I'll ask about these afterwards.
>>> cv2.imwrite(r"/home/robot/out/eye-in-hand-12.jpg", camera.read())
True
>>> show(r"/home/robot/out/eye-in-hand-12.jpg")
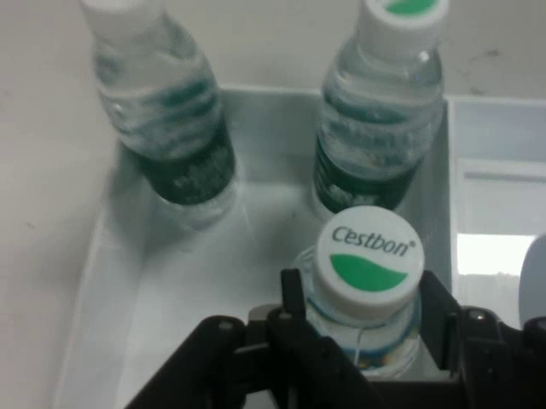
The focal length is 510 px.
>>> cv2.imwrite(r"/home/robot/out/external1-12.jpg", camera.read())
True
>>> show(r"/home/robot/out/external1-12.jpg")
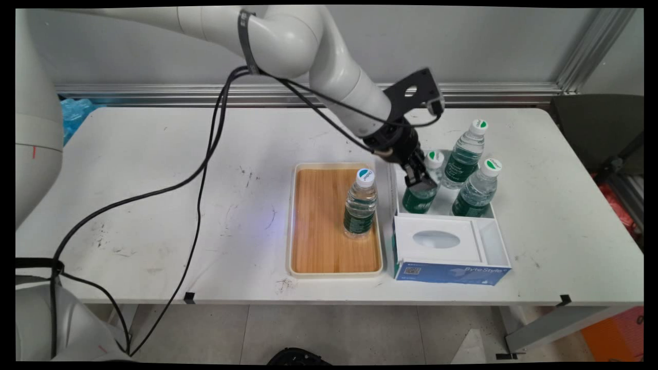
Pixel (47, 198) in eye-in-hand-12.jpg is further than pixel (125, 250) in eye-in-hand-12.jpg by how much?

6.1 cm farther.

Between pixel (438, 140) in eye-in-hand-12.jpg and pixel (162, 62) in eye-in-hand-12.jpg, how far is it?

~17.0 cm

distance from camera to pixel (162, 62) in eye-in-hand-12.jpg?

That's 23.2 cm.

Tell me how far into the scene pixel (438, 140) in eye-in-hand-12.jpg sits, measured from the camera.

Roughly 31.0 cm.

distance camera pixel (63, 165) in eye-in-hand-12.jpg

The camera is 39.5 cm from pixel (63, 165) in eye-in-hand-12.jpg.

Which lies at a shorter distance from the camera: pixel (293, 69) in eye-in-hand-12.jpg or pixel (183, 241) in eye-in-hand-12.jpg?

Pixel (183, 241) in eye-in-hand-12.jpg is nearer.

